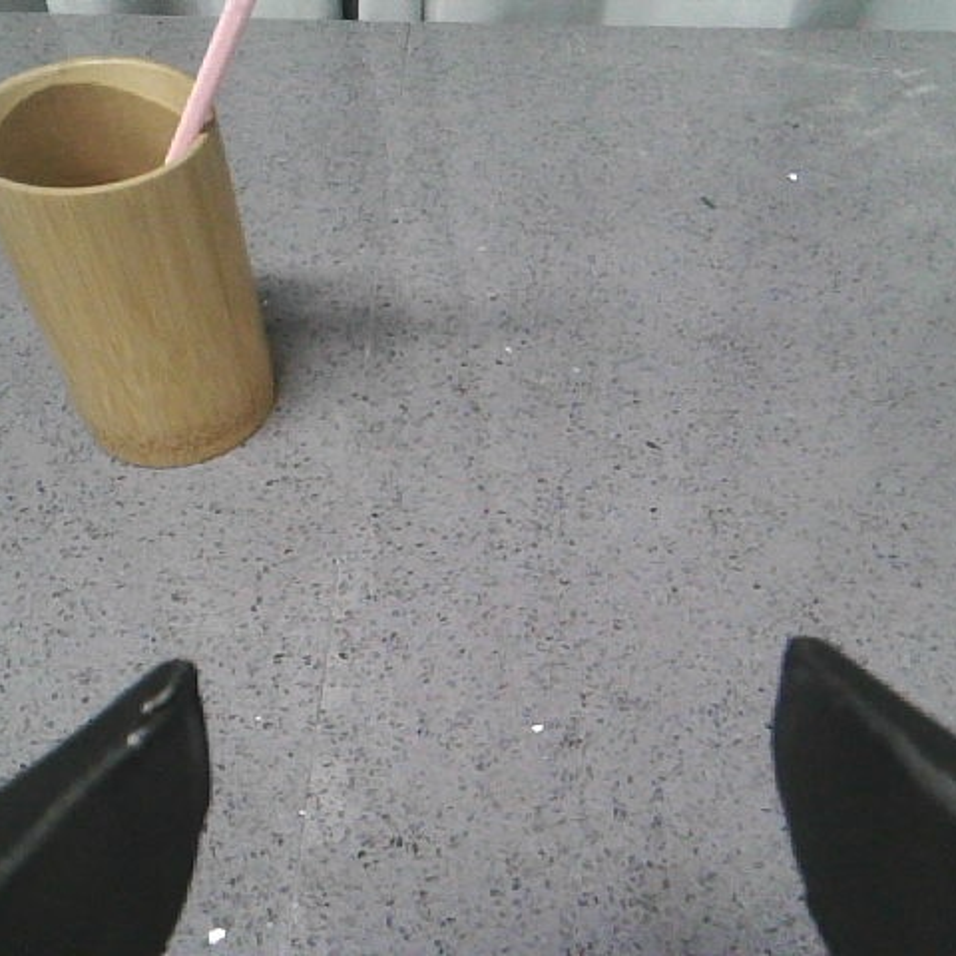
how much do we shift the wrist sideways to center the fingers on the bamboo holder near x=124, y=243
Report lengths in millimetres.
Best guess: 113 millimetres left.
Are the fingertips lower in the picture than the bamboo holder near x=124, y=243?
Yes.
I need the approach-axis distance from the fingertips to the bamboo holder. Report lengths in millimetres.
Roughly 211 millimetres ahead of the tips.
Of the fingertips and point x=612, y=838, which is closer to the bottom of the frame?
Point x=612, y=838 is nearer the bottom of the frame than the fingertips.
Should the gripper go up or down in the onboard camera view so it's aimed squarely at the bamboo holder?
Move up in the image.
